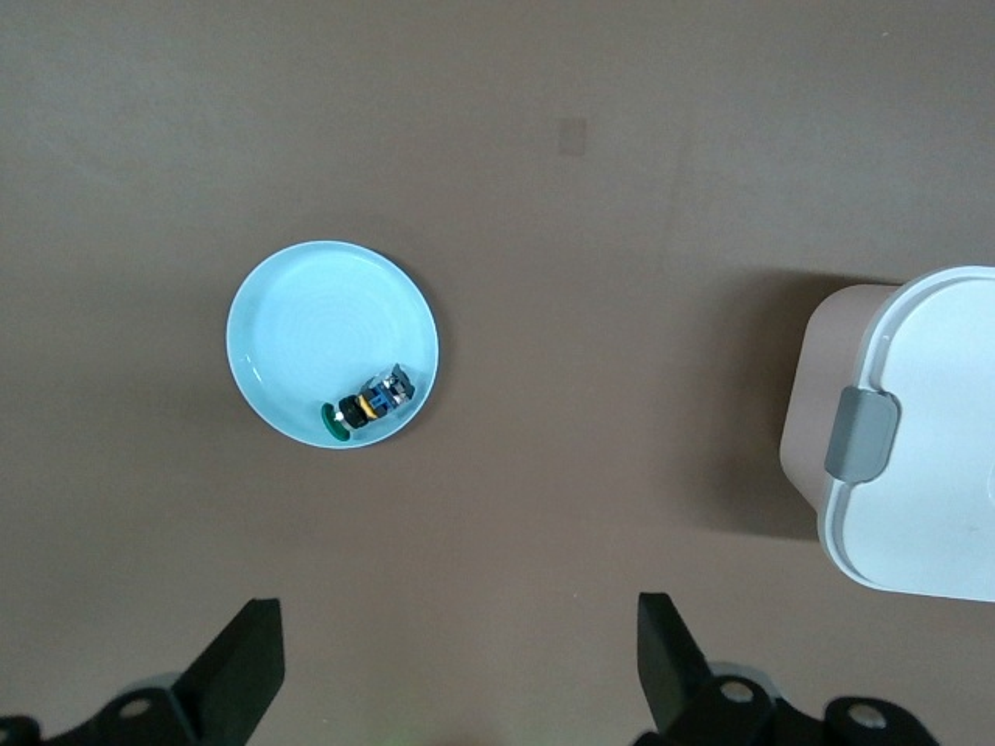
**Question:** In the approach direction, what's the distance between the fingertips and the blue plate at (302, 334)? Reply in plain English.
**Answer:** For the fingertips to be even with the blue plate, the arm must advance 0.384 m.

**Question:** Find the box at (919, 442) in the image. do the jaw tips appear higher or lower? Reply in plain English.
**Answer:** In the image, the jaw tips appear lower than the box at (919, 442).

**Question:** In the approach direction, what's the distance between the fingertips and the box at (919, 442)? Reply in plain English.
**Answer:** For the fingertips to be even with the box, the arm must advance 0.250 m.

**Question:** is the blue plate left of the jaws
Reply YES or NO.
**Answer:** YES

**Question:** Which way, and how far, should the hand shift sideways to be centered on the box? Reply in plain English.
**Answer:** The side-to-side move that centers the gripper on the box is 0.298 m to the right.

